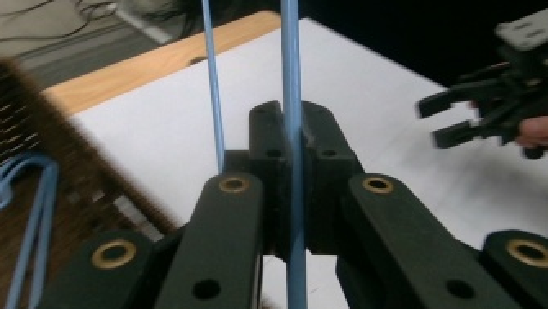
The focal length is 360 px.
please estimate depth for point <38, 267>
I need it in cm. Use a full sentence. The estimated depth of point <38, 267> from the camera is 28.3 cm.
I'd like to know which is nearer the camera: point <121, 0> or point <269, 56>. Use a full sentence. Looking at point <121, 0> and point <269, 56>, what sits nearer the lens is point <269, 56>.
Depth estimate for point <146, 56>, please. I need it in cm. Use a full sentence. Relative to the camera, point <146, 56> sits at a depth of 57.6 cm.
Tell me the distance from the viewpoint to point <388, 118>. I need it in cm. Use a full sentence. In camera coordinates, point <388, 118> has a depth of 51.7 cm.
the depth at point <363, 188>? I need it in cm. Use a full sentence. The camera is separated from point <363, 188> by 7.8 cm.
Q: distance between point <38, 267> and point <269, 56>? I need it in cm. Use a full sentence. A straight line from point <38, 267> to point <269, 56> would be 43.9 cm long.
